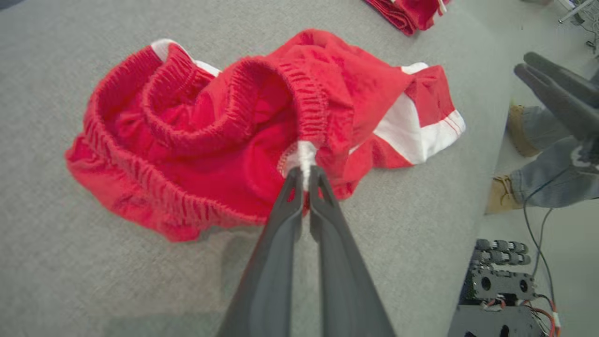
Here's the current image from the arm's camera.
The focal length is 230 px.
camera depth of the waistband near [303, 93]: 102 millimeters
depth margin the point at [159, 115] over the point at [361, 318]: 77 millimeters
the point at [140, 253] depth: 129 millimeters
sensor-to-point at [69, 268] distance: 118 millimeters
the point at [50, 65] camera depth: 158 millimeters
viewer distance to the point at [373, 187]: 190 millimeters
